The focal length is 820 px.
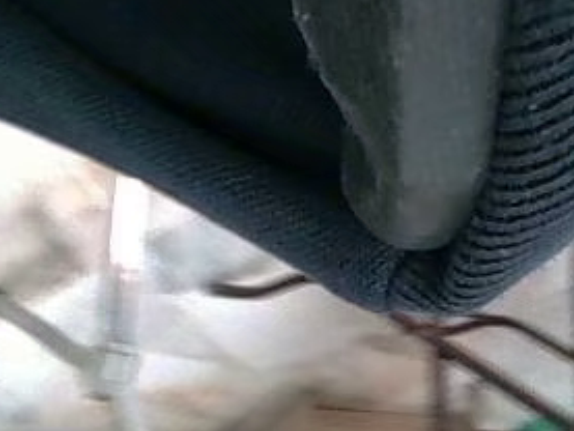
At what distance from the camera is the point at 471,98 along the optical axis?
67 mm

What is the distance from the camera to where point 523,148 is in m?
0.070

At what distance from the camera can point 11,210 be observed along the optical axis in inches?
40.57

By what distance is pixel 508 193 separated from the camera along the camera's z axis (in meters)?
0.074
